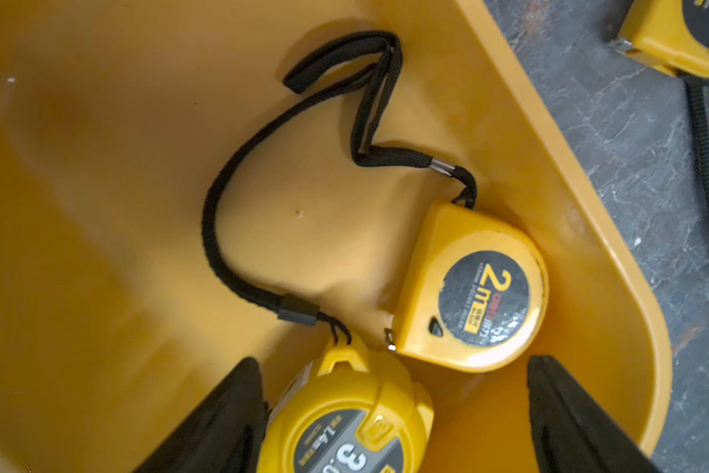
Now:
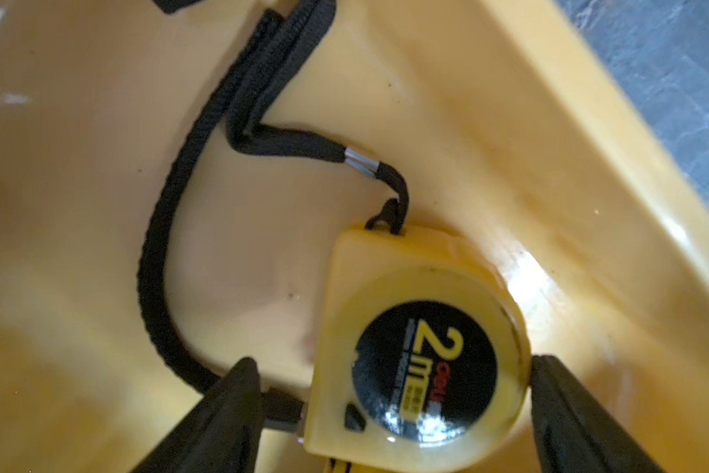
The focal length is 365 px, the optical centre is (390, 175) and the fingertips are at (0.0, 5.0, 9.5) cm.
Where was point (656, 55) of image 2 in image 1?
[555, 74]
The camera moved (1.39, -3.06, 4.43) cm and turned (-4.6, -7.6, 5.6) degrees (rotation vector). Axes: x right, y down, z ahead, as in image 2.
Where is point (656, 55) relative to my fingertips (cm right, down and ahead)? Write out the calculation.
Same point in image 1: (555, 74)
Lens distortion: small
Without the rotation = (555, 74) rotated by (4.6, 7.6, -5.6) degrees = (610, 13)
Disparity in x = 610 - 656 = -46 px
Pixels from centre = 610 - 390 = 220 px
Depth = (focal length × move right - pixels from centre × move ahead) / disparity = (365 × 1.39 - 220 × 4.43) / (-46) = (507.35 - 974.6) / (-46) = -467.25 / (-46) = 10.2 cm
Right of the camera ≈ 7.4 cm
Down from the camera ≈ -3.1 cm
Offset = (right, down, depth) - fingertips = (7.4, -3.1, 10.2) - (0.0, 5.0, 9.5) = (7.4, -8.1, 0.7) cm
Between the fingers? no
